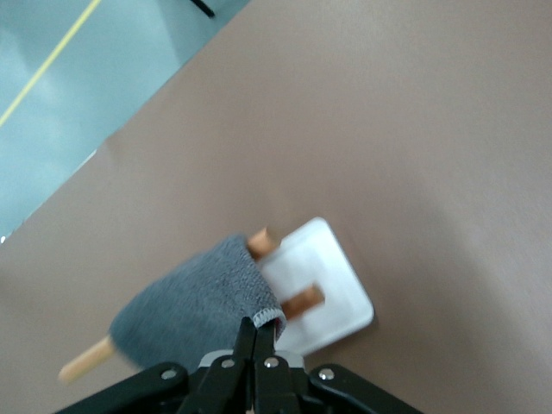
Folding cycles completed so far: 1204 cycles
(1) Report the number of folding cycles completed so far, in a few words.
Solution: 1204 cycles
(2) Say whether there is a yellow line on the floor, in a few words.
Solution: Yes, there is one
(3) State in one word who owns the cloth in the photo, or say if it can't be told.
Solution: Unknown
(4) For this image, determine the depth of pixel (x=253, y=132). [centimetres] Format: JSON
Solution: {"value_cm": 38.7}
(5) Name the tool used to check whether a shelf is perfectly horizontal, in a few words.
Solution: A spirit level
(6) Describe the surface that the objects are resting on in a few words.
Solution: A plain brown tabletop
